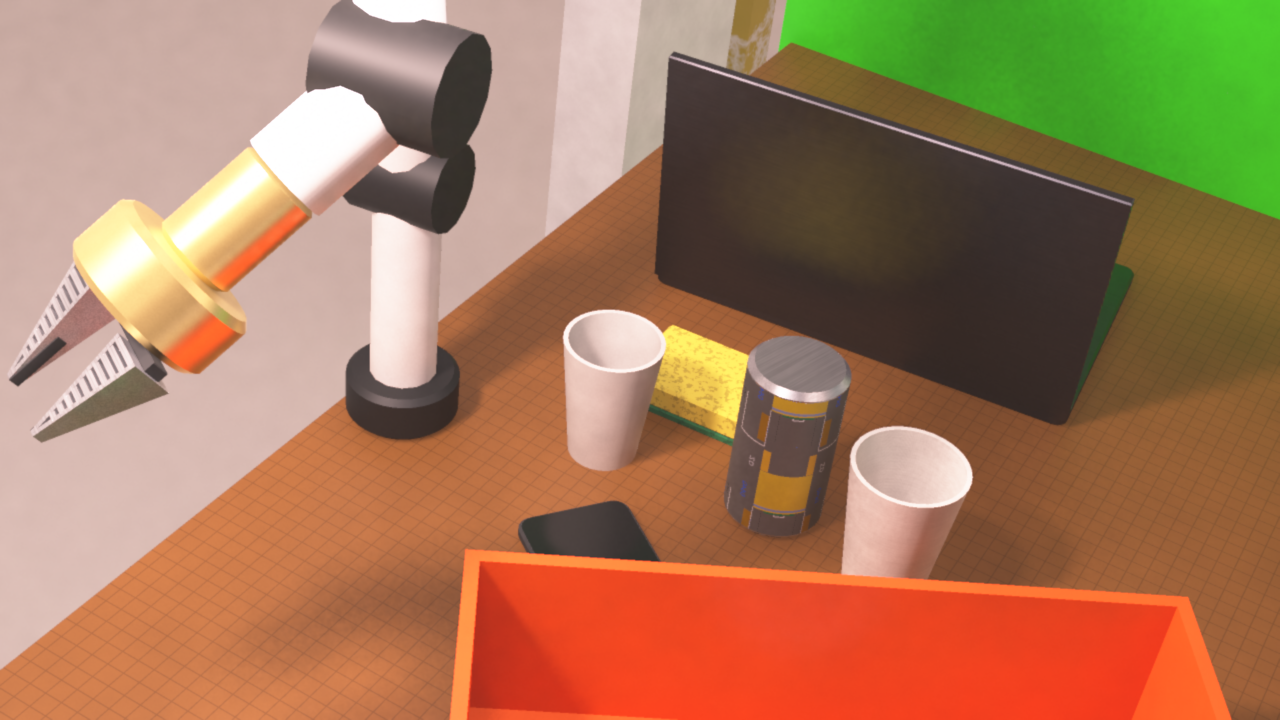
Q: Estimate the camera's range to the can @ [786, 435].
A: 1121 millimetres.
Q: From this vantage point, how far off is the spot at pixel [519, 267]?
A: 1391 millimetres.
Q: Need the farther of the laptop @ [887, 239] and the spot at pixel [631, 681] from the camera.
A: The laptop @ [887, 239].
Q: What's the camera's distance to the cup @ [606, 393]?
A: 1162 millimetres.
